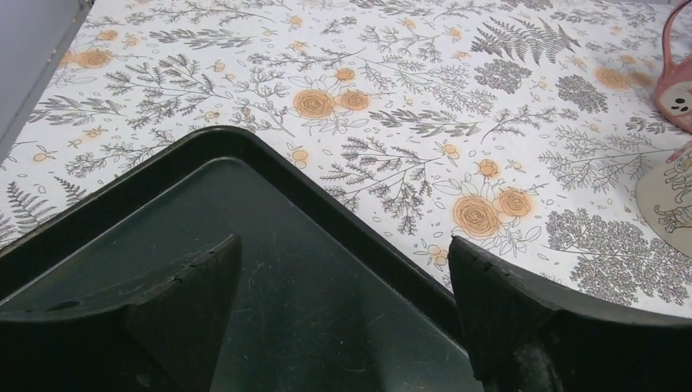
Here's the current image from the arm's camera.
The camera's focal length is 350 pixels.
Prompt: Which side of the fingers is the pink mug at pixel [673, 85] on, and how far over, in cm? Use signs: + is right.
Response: +34.8

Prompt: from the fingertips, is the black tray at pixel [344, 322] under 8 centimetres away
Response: nope

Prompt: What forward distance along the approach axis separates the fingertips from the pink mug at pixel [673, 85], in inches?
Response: 9.8

